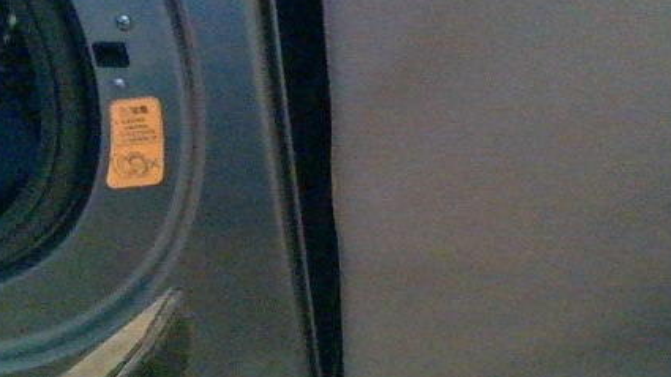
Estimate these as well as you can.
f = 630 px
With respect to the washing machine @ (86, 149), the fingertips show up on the right side of the frame.
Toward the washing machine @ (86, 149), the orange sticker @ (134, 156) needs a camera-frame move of 1.3 inches left, 0.2 inches up and 0.4 inches forward.
